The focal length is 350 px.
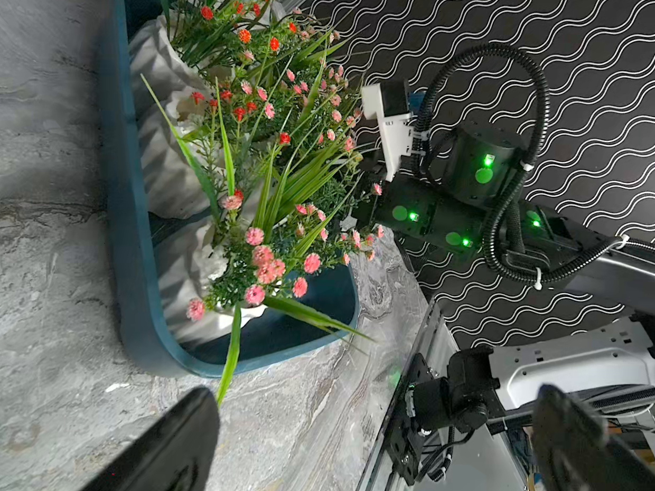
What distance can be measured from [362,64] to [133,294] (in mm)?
674

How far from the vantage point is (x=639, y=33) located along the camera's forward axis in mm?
491

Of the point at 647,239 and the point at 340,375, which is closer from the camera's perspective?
the point at 340,375

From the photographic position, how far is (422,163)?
0.36 meters

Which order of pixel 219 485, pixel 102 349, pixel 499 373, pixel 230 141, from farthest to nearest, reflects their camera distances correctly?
pixel 499 373, pixel 219 485, pixel 102 349, pixel 230 141

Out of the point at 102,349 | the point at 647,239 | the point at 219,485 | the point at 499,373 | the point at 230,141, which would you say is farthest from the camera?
the point at 647,239

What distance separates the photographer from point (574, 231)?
0.32 m

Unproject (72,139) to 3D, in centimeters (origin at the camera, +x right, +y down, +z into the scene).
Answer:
(-20.6, -8.3, 31.7)

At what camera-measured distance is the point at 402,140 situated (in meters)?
0.35

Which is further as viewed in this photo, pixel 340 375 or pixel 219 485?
pixel 340 375

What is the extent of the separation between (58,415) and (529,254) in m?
0.38

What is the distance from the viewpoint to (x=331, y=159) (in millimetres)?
297

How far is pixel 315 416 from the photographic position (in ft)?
1.39

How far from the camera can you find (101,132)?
0.34 m

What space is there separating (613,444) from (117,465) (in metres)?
0.10

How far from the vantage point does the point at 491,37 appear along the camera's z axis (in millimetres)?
612

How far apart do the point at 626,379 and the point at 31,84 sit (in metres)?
0.65

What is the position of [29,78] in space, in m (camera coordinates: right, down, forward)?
(-0.233, -0.126, 0.306)

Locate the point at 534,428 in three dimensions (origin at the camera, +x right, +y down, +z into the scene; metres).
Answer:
(0.057, 0.047, 0.095)

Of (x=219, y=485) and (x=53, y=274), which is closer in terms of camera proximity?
(x=53, y=274)

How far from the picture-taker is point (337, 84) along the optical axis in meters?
0.39

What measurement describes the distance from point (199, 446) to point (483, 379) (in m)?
0.47

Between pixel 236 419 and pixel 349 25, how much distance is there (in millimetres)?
737
